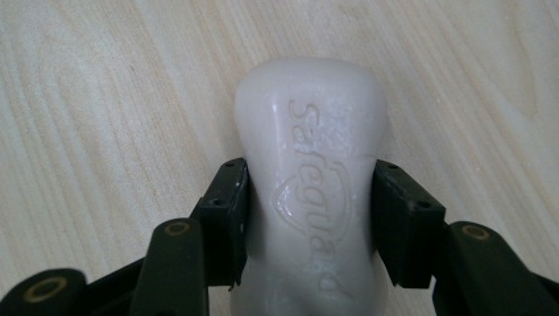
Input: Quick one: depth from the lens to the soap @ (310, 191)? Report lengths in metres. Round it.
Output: Roughly 0.07 m.
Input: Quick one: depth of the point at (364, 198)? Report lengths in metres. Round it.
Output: Roughly 0.08 m.
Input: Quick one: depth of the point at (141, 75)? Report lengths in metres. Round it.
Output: Roughly 0.11 m.
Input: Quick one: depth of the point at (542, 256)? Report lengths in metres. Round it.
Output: Roughly 0.12 m.
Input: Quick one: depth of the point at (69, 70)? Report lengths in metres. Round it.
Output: Roughly 0.11 m.
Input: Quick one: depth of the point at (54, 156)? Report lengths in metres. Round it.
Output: Roughly 0.11 m.
